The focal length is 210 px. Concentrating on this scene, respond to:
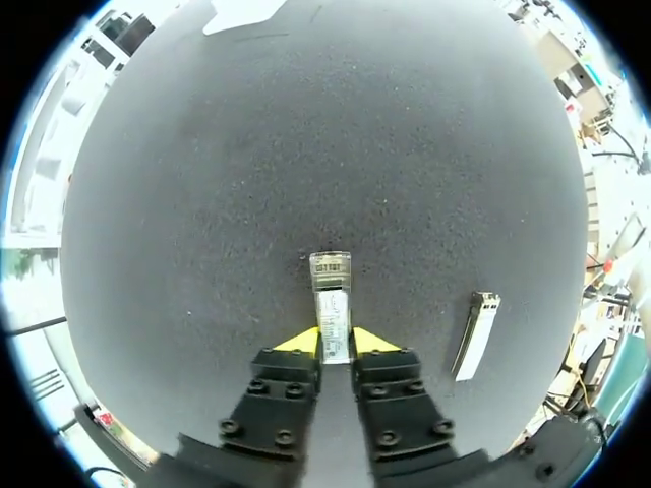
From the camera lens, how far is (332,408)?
9.8cm

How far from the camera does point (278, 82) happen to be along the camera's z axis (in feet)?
0.334

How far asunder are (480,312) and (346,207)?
9.2cm

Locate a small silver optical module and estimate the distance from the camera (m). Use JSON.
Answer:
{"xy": [330, 295], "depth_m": 0.092}

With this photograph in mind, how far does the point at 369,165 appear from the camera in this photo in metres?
0.101

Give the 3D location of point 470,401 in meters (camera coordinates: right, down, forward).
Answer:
(0.094, 0.107, 0.098)

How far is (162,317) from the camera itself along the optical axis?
0.324 ft

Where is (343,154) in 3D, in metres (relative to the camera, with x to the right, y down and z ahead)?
(0.004, -0.048, 0.101)

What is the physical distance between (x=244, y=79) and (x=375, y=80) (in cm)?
8.8

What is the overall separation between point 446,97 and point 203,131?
0.521 feet

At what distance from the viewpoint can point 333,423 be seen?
0.098m

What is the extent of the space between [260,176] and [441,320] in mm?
122

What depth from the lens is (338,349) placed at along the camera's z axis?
0.312 feet

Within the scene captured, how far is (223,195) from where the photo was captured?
101mm

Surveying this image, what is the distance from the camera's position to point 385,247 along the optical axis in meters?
0.101
